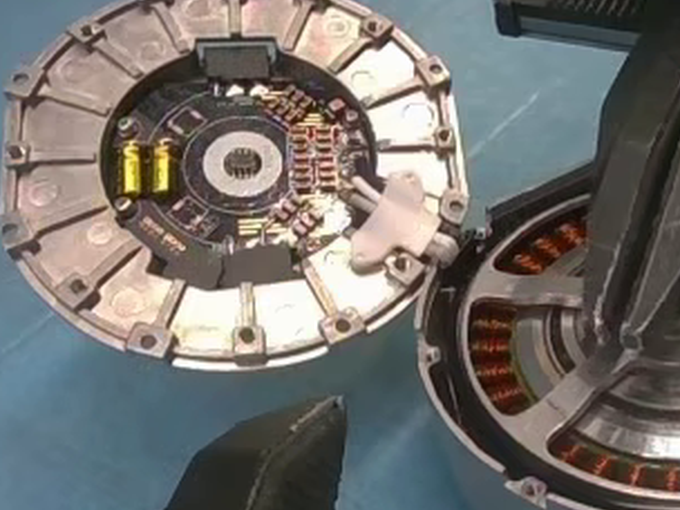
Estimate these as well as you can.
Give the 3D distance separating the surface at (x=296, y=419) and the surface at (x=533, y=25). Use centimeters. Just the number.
13.0
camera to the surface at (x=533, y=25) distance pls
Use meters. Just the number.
0.194
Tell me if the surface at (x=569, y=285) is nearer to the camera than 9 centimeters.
nope
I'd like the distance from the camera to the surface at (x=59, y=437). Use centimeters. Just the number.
22.4
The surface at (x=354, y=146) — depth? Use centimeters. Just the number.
19.1
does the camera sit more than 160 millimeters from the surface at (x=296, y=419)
nope
